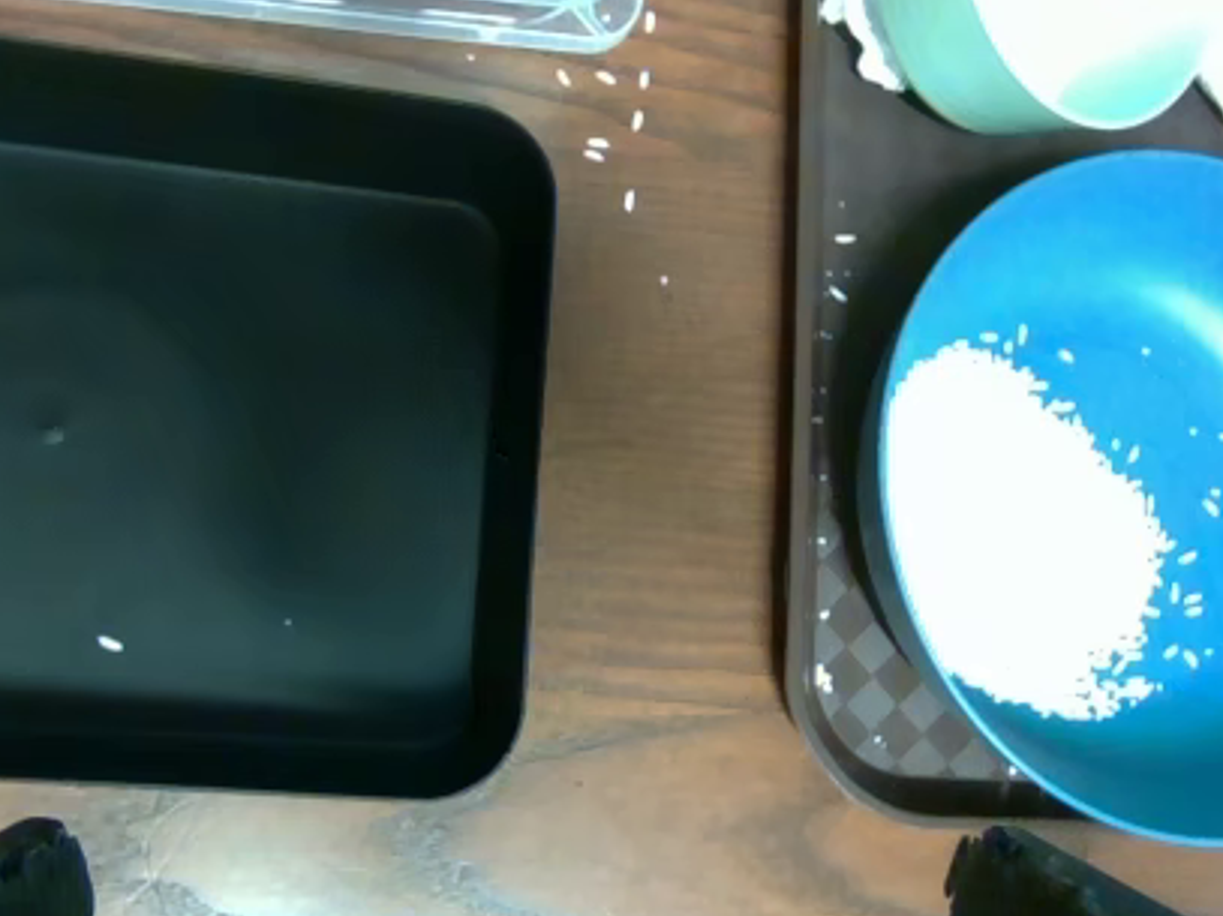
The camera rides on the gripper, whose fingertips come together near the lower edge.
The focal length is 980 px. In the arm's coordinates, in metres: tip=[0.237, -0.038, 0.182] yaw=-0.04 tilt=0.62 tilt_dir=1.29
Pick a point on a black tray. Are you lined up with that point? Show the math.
Black tray: pixel (52, 325)
Where the gripper would land if lowered straight down: (402, 746)
Gap right in the image ≈ -0.102 m
Gap up in the image ≈ 0.116 m
Image right, in the arm's axes = (cos(yaw), sin(yaw)) = (cos(-0.04), sin(-0.04)) = (0.999, -0.040)
Image up, in the arm's axes = (-sin(yaw), cos(yaw)) = (0.040, 0.999)
Move = gap right · image right + gap up · image up = -0.102 · (0.999, -0.040) + 0.116 · (0.040, 0.999) = (-0.097, 0.120) m
Goal = tip + move = (0.237, -0.038) + (-0.097, 0.120) = (0.140, 0.082) m
Length of the move = √((-0.097)² + 0.120²) = 0.154 m
Lined up (within 0.02 m)? 0.154 ≥ 0.02, so no
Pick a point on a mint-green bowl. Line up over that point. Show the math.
Mint-green bowl: pixel (1083, 49)
Where the gripper would land if lowered straight down: (402, 746)
Gap right in the image ≈ 0.222 m
Gap up in the image ≈ 0.232 m
Image right, in the arm's axes = (cos(yaw), sin(yaw)) = (cos(-0.04), sin(-0.04)) = (0.999, -0.040)
Image up, in the arm's axes = (-sin(yaw), cos(yaw)) = (0.040, 0.999)
Move = gap right · image right + gap up · image up = 0.222 · (0.999, -0.040) + 0.232 · (0.040, 0.999) = (0.231, 0.223) m
Goal = tip + move = (0.237, -0.038) + (0.231, 0.223) = (0.468, 0.185) m
Length of the move = √(0.231² + 0.223²) = 0.321 m
Lined up before the move (within 0.02 m)? 0.321 ≥ 0.02, so no
